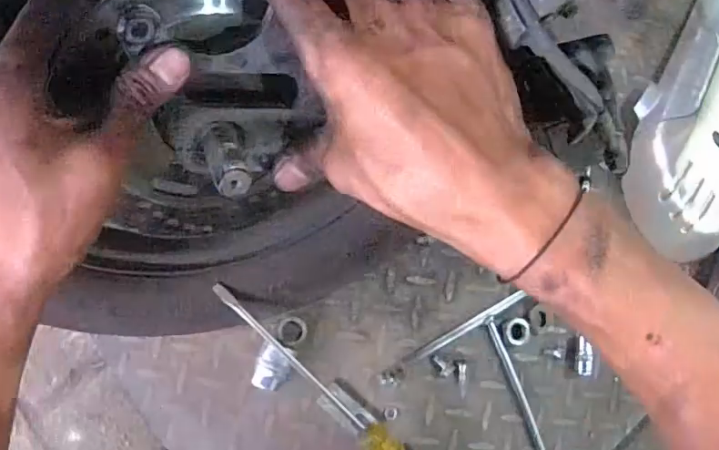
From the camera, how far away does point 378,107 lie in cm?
21.8

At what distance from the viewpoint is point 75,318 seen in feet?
1.26

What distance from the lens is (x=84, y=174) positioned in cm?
20.3

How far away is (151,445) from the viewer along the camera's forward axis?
1.619ft

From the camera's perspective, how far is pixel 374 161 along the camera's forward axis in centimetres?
23.4

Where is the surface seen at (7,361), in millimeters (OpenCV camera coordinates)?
(-151, 58, 203)

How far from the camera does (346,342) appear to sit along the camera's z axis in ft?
1.73

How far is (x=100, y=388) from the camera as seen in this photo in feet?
1.63

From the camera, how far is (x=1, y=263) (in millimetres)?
193

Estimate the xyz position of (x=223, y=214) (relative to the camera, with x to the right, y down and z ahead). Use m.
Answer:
(-0.085, -0.007, 0.342)

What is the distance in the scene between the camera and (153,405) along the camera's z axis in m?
0.50

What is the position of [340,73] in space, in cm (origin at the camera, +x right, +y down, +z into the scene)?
(-0.5, -5.9, 21.7)
